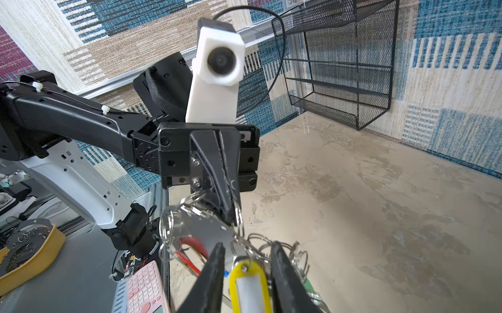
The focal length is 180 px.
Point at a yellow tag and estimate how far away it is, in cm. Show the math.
Position in the image: (250, 297)
Edges: (229, 290), (267, 284)
Size in the image = sqrt((267 - 229)^2 + (290 - 284)^2) = 38 px
Real size ≈ 2.0 cm
Depth = focal length * real size / size in the image = 180 * 2.0 / 38 = 9.5 cm
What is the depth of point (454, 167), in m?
0.406
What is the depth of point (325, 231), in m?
0.389
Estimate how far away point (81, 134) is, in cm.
26.2
